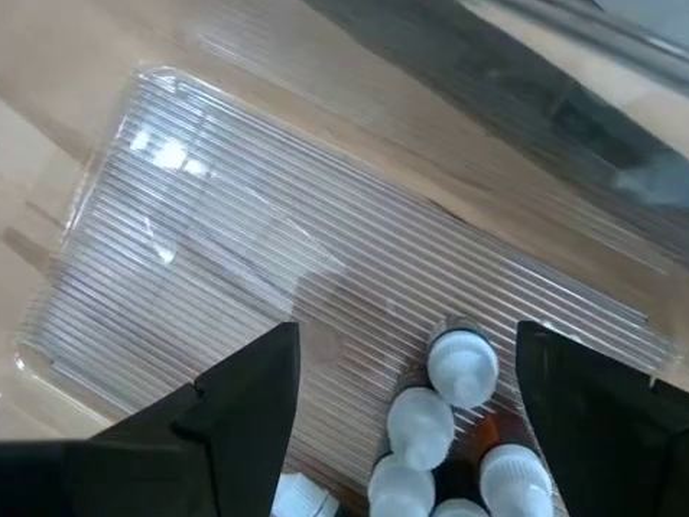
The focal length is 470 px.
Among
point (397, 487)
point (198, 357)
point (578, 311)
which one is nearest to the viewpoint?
point (397, 487)

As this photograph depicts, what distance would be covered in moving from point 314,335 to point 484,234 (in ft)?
0.219

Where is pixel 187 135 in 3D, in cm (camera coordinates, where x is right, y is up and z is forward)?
(-5.6, 4.4, 16.9)

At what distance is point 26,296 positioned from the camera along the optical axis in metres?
0.184

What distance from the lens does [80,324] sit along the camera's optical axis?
180mm

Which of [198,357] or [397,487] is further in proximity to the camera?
[198,357]

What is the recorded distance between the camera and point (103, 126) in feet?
0.576

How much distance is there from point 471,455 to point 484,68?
121 mm

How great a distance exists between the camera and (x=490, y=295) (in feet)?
0.493

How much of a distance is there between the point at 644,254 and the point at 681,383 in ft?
0.136

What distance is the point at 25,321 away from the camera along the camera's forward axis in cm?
18.5

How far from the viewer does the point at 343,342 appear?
16.0cm

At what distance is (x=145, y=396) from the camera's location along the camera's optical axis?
6.90 inches

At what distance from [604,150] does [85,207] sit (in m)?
0.180

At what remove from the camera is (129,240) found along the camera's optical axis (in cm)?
17.5

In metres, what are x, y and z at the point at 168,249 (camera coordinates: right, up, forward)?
(-0.064, 0.003, 0.172)

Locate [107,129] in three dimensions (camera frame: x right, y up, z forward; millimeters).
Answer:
(-87, 48, 175)

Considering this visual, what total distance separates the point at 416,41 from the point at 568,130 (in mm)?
55

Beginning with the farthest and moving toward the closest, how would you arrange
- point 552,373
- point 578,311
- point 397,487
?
point 578,311 → point 397,487 → point 552,373

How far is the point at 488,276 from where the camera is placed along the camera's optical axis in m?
0.150

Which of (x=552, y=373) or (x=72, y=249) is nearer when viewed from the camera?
(x=552, y=373)

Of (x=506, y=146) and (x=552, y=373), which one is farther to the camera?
(x=506, y=146)

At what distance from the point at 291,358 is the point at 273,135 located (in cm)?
9.4
